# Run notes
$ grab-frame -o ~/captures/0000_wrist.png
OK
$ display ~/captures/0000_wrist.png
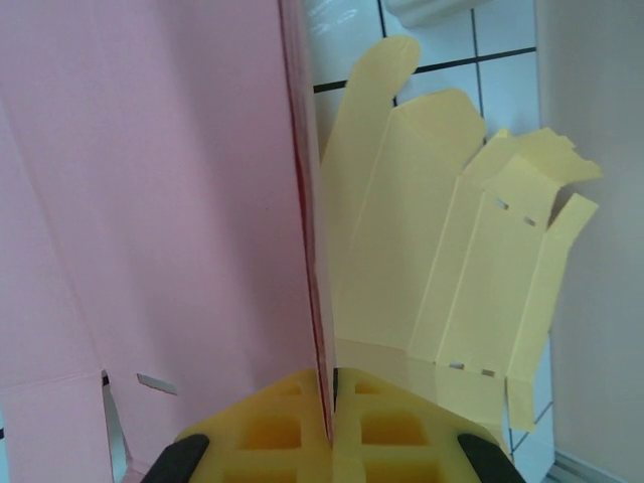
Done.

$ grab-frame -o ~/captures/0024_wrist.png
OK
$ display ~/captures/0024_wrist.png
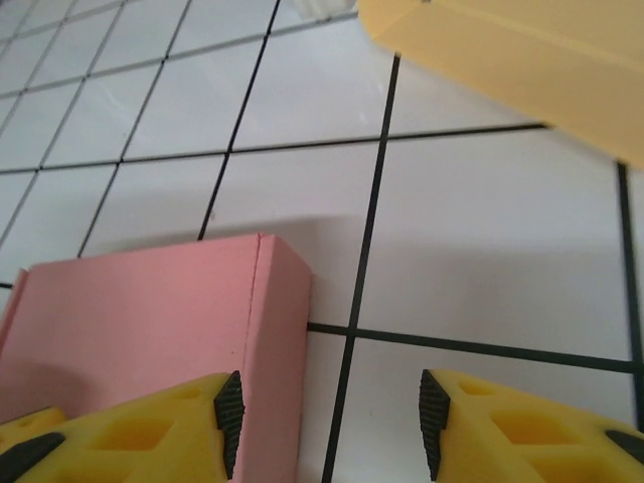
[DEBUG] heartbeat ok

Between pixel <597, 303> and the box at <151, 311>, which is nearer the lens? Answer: Pixel <597, 303>
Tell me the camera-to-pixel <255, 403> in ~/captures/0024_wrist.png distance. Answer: 13.6 centimeters
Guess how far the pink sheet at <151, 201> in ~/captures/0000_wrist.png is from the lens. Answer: 13.7 centimeters
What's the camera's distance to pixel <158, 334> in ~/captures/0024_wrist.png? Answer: 15.8 centimeters
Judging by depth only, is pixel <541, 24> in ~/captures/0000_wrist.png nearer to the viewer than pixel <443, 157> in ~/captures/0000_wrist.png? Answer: No
